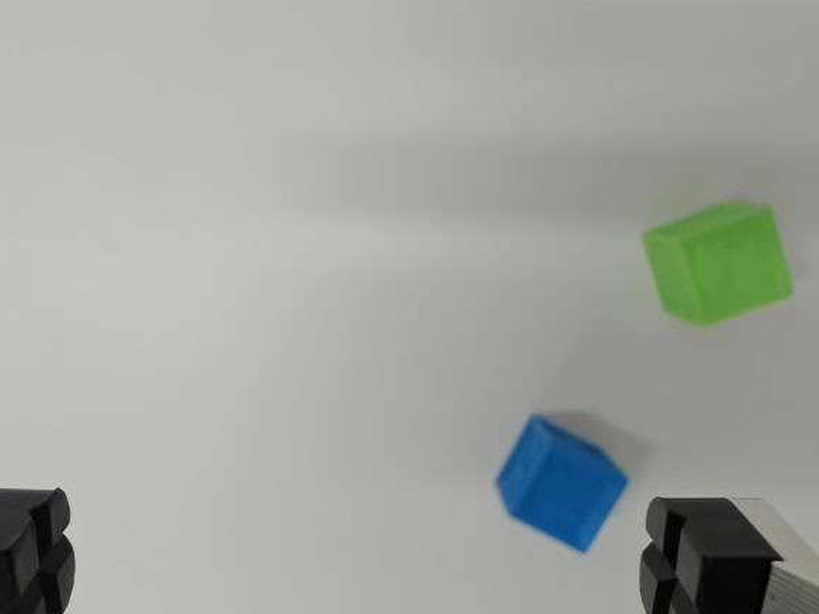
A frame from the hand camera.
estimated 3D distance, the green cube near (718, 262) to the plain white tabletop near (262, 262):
27 centimetres
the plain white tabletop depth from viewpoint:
47 centimetres
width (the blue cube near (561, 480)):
7 centimetres
